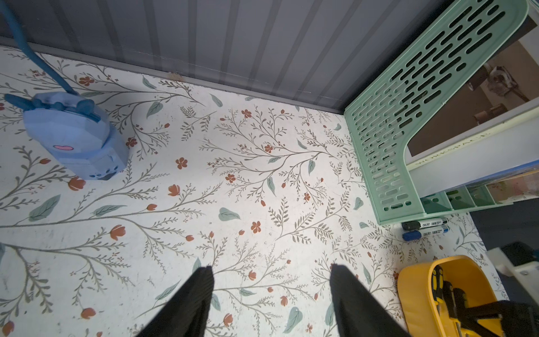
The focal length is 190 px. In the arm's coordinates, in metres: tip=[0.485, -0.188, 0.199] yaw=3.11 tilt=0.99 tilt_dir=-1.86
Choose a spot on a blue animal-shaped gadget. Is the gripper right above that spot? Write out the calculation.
Blue animal-shaped gadget: at (66, 122)
Where the gripper would land: (219, 273)
Offset right in the image ~ -0.154 m
Offset up in the image ~ 0.107 m
Image right, in the arm's axes = (cos(yaw), sin(yaw)) = (cos(3.11), sin(3.11)) = (-1.000, 0.032)
Image up, in the arm's axes = (-sin(yaw), cos(yaw)) = (-0.032, -1.000)
Move = offset right * image right + offset up * image up = -0.154 * (-1.000, 0.032) + 0.107 * (-0.032, -1.000) = (0.151, -0.112) m
Goal = tip + move = (0.485, -0.188) + (0.151, -0.112) = (0.636, -0.300) m
Distance to move = sqrt(0.151**2 + (-0.112)**2) = 0.188 m
Lined up (within 0.02 m)? 0.188 >= 0.02, so no
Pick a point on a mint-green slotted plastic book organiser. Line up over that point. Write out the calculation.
Mint-green slotted plastic book organiser: at (412, 89)
Where the gripper would land: (219, 273)
Offset right in the image ~ 0.264 m
Offset up in the image ~ 0.253 m
Image right, in the arm's axes = (cos(yaw), sin(yaw)) = (cos(3.11), sin(3.11)) = (-1.000, 0.032)
Image up, in the arm's axes = (-sin(yaw), cos(yaw)) = (-0.032, -1.000)
Move = offset right * image right + offset up * image up = 0.264 * (-1.000, 0.032) + 0.253 * (-0.032, -1.000) = (-0.272, -0.245) m
Goal = tip + move = (0.485, -0.188) + (-0.272, -0.245) = (0.213, -0.433) m
Distance to move = sqrt((-0.272)**2 + (-0.245)**2) = 0.366 m
Already lined up (within 0.02 m)? 0.366 >= 0.02, so no
